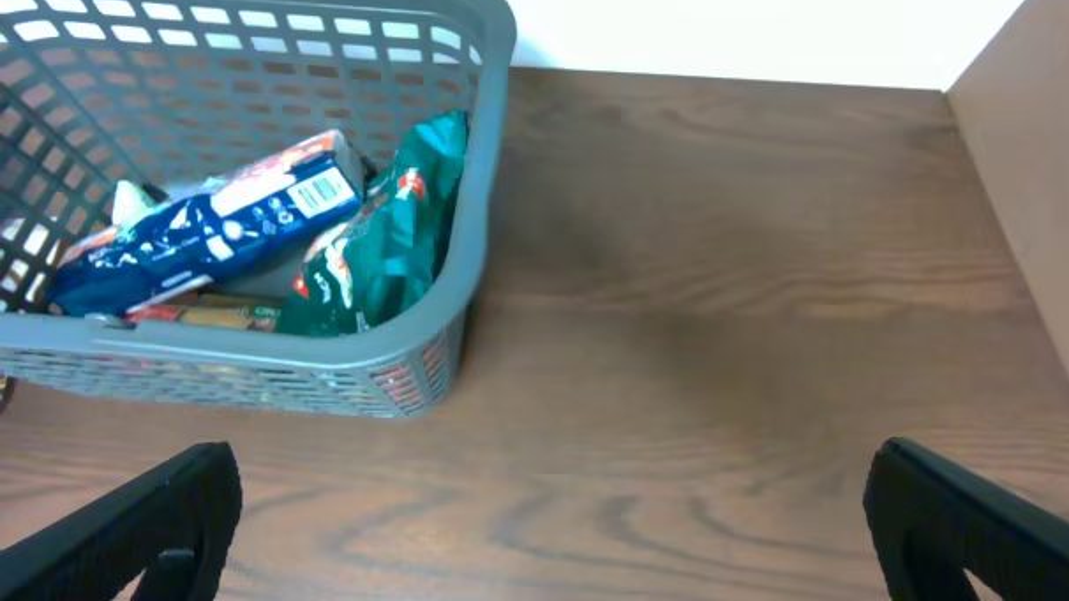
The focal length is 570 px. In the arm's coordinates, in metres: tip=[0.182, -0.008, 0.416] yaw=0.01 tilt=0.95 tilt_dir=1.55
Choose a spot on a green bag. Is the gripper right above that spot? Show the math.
Green bag: pixel (374, 258)
Where the gripper would land: (540, 585)
Error right in the image ≈ -0.118 m
Error up in the image ≈ 0.188 m
Image right, in the arm's axes = (cos(yaw), sin(yaw)) = (cos(0.01), sin(0.01)) = (1.000, 0.010)
Image up, in the arm's axes = (-sin(yaw), cos(yaw)) = (-0.010, 1.000)
Move = error right × image right + error up × image up = -0.118 × (1.000, 0.010) + 0.188 × (-0.010, 1.000) = (-0.120, 0.187) m
Goal = tip + move = (0.182, -0.008) + (-0.120, 0.187) = (0.062, 0.179) m
Distance to move = √((-0.120)² + 0.187²) = 0.222 m
Lined up (within 0.02 m)? 0.222 ≥ 0.02, so no
